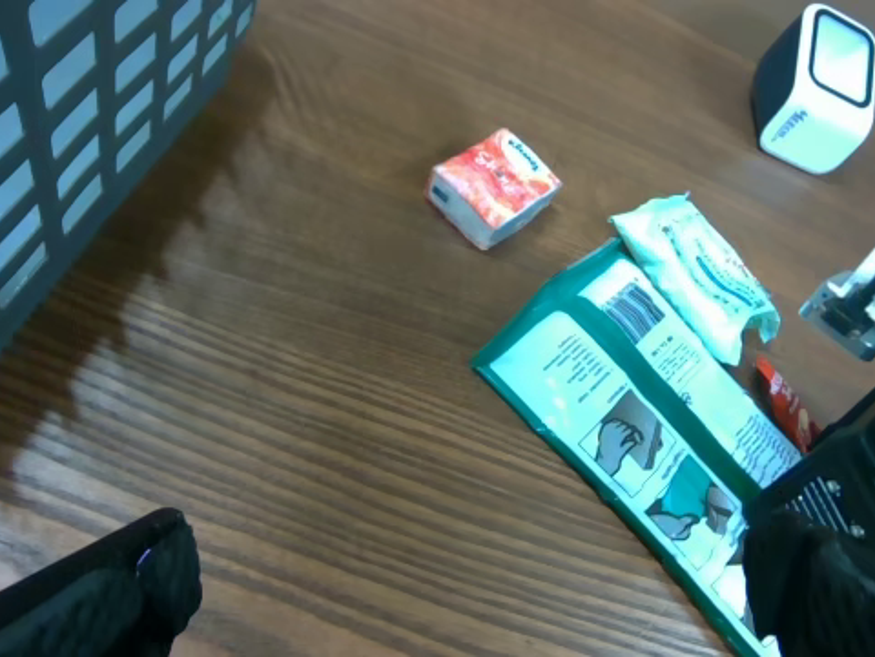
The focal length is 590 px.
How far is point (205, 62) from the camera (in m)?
0.293
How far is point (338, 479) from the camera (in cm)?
26.7
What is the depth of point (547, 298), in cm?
34.5
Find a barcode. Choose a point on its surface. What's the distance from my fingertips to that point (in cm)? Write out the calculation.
Where the fingertips would meet: at (474, 539), depth ≈ 9.5 cm
Barcode: at (631, 307), depth ≈ 36.0 cm
Forward = object depth - fingertip depth = 36.0 - 9.5 = 26.5 cm
Right of the fingertips ≈ 9.3 cm
Down from the fingertips ≈ -4.8 cm
Straight-line distance = sqrt(forward^2 + right^2 + down^2) = sqrt(26.5^2 + 9.3^2 + (-4.8)^2) = 28.5 cm
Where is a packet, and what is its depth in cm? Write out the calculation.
Position in the image: (700, 274)
Opposite edges: (645, 205), (743, 329)
Apparent span = sqrt((743 - 645)^2 + (329 - 205)^2) = 158 px
Physical span ≈ 10.3 cm
Distance from the camera = focal length * physical span / apparent span = 590 * 10.3 / 158 = 38.5 cm
